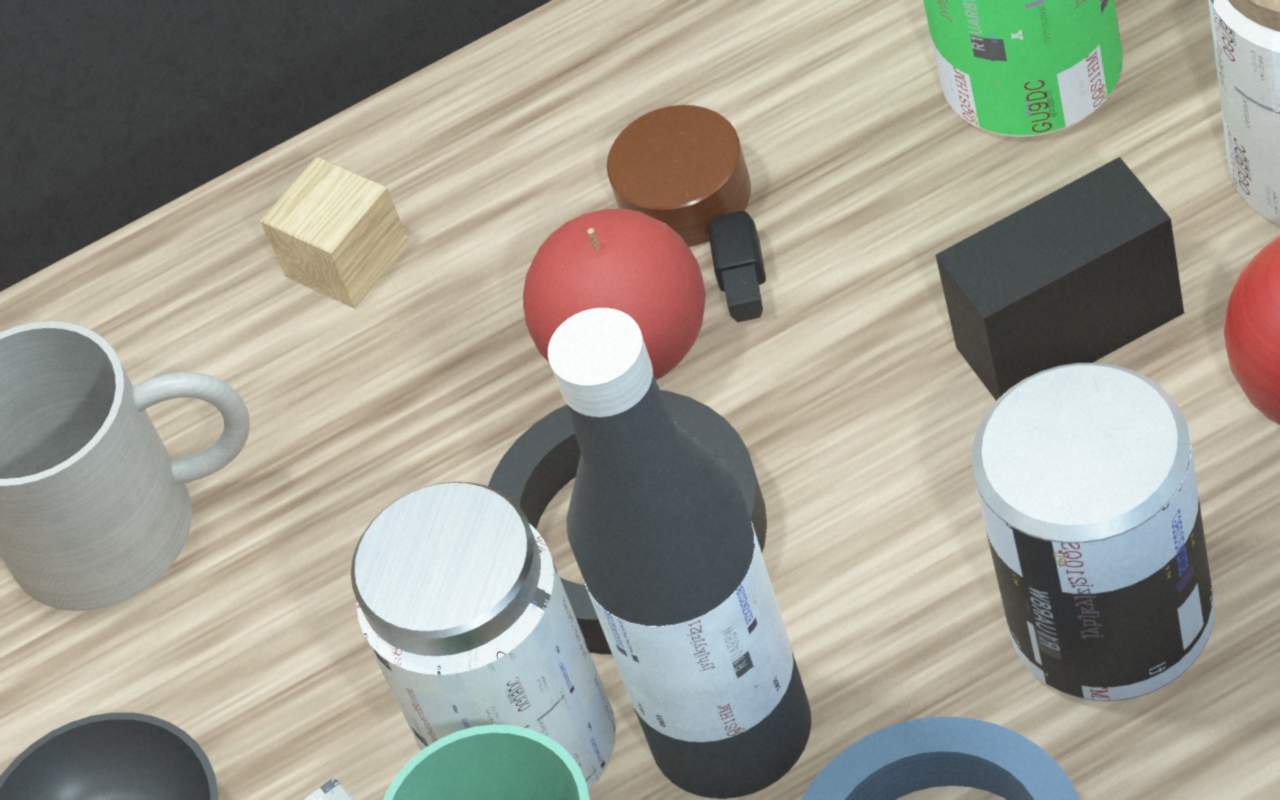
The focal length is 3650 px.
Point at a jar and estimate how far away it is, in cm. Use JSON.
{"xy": [477, 623], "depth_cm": 121.8}
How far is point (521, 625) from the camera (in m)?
1.233
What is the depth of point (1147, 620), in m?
1.257
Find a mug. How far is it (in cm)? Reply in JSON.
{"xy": [110, 487], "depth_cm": 137.0}
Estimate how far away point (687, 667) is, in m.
1.237
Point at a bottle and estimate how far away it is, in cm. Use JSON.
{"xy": [675, 573], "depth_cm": 119.6}
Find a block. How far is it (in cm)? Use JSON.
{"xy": [1062, 279], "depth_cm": 134.3}
